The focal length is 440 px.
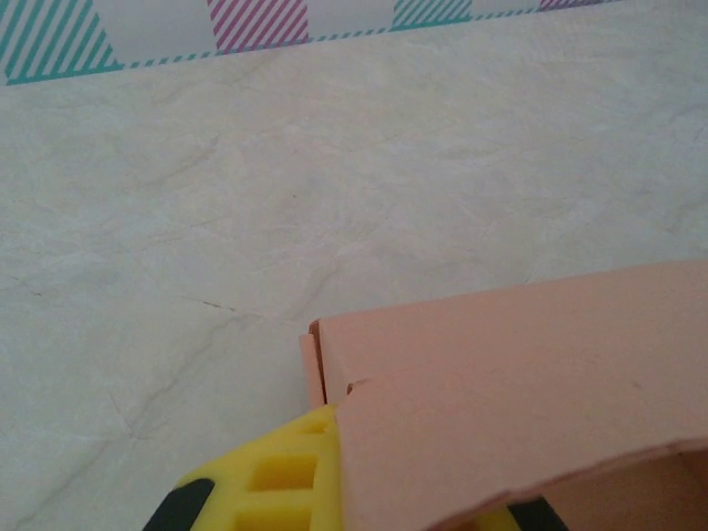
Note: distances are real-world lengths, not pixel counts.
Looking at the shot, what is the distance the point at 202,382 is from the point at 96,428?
0.046 m

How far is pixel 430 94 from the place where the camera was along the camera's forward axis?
1.132ft

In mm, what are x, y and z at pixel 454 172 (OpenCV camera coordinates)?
(71, -63, 289)

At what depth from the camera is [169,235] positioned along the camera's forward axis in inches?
9.82

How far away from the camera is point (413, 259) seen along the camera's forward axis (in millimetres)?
242

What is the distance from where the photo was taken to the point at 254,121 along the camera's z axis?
0.318 m

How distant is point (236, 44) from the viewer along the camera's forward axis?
0.399 metres

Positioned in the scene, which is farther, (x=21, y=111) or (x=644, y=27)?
(x=644, y=27)

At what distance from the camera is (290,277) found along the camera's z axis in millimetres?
233

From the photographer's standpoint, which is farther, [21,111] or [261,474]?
[21,111]

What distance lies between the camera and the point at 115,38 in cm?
36.3

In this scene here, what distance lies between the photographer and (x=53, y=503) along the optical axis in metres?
0.165

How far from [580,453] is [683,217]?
0.920 feet

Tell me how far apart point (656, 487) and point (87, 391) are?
24.2cm

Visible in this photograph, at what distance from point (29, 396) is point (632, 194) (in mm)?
354

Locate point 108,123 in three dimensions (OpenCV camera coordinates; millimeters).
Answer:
(-174, -104, 313)

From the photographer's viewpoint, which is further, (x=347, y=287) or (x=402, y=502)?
(x=347, y=287)
